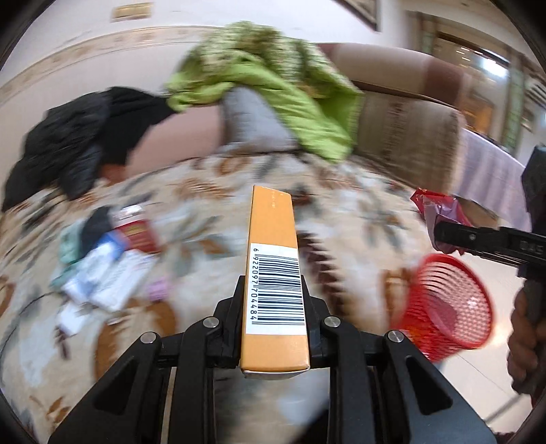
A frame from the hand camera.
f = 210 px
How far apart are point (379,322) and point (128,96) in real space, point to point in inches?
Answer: 38.8 in
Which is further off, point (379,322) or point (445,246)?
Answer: point (379,322)
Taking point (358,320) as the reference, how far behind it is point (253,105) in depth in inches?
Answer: 16.6 in
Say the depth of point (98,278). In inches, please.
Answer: 7.7 in
